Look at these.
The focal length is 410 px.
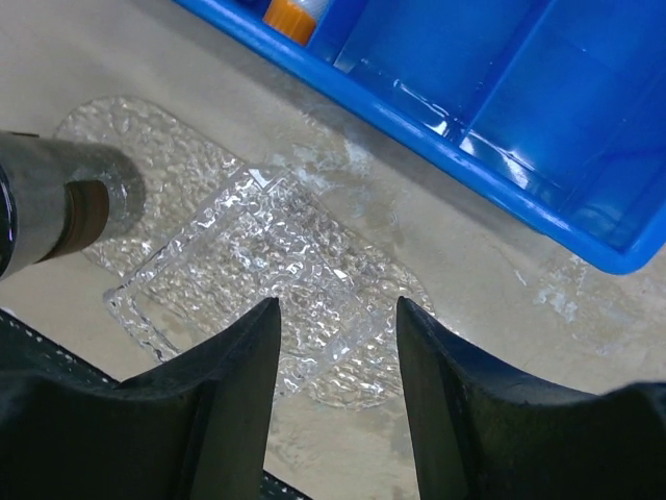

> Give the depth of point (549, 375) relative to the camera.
273 millimetres.
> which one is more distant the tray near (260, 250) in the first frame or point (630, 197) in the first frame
The tray near (260, 250) in the first frame.
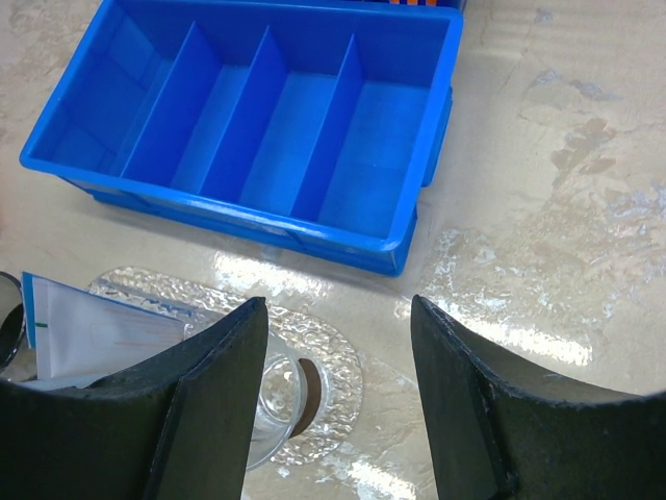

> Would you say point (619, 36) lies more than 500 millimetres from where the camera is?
No.
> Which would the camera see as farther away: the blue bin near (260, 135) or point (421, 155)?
The blue bin near (260, 135).
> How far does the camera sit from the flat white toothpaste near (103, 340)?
217 millimetres.
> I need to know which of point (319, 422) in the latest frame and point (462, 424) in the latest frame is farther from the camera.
Point (319, 422) in the latest frame.
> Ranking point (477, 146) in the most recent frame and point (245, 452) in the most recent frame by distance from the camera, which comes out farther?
Point (477, 146) in the most recent frame.
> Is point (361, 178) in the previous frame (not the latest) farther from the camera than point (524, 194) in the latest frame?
No.
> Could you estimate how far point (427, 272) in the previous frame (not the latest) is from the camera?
266 millimetres.
